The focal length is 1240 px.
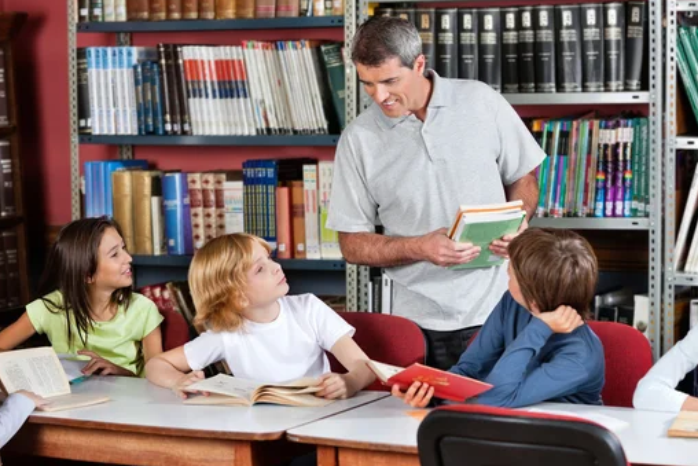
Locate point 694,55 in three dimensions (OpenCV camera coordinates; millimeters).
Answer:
(1058, -543, 3807)

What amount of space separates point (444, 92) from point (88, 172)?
5.73 feet

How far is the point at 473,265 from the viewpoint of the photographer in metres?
3.31

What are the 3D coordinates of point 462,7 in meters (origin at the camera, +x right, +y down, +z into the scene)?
(0.37, -0.74, 4.09)

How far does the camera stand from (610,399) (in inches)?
122

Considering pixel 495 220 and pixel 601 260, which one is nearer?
pixel 495 220

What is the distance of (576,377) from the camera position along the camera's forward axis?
8.95 ft

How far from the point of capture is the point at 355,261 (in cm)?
346

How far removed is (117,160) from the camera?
189 inches

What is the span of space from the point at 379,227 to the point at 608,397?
1235 mm

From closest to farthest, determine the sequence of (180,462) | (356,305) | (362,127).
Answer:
1. (180,462)
2. (362,127)
3. (356,305)

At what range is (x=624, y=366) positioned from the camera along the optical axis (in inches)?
121

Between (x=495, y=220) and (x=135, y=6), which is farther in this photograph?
(x=135, y=6)

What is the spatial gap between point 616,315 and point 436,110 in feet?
3.41

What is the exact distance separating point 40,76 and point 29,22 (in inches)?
8.6

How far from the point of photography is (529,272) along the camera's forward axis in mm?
2758

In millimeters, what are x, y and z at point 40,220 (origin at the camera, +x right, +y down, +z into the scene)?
(-1253, -50, 5031)

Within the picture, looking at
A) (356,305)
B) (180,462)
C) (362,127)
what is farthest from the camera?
(356,305)

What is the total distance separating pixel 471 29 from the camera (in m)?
4.02

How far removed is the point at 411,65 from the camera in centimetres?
324

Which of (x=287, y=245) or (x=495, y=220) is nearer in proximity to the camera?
(x=495, y=220)

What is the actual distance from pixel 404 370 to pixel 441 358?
0.74m

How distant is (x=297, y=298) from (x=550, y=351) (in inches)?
30.5
